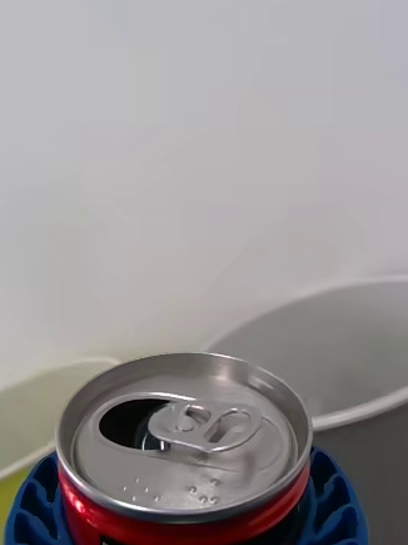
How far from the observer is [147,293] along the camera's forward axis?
1.555 feet

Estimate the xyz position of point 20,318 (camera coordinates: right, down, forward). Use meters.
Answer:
(-0.197, 0.050, 0.519)

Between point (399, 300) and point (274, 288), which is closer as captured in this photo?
point (399, 300)

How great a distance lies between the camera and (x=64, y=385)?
1.471 feet

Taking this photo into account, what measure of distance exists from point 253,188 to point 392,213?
11.4 cm

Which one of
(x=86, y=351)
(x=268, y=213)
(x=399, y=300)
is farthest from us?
(x=86, y=351)

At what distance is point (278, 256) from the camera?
0.433 metres

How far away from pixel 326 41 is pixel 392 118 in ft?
0.250

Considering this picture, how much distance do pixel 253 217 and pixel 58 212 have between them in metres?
0.188

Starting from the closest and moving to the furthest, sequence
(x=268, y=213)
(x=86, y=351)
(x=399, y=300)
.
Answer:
(x=399, y=300) < (x=268, y=213) < (x=86, y=351)

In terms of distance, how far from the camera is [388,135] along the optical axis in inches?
15.13

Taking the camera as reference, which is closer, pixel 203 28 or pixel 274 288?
pixel 203 28

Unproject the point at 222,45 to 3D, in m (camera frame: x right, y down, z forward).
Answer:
(0.014, -0.179, 0.392)

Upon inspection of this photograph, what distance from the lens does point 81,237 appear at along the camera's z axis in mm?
471

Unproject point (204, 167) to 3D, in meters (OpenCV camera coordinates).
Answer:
(0.000, -0.090, 0.425)

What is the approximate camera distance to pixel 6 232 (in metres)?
0.490

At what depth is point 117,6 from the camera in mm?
401

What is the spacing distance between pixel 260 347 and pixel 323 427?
6.62 inches

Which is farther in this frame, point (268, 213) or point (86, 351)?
point (86, 351)

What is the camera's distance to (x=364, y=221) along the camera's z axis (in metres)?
0.408

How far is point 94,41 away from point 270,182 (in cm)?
19.0

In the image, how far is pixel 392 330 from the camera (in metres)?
0.387

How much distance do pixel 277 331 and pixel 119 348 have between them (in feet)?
0.563
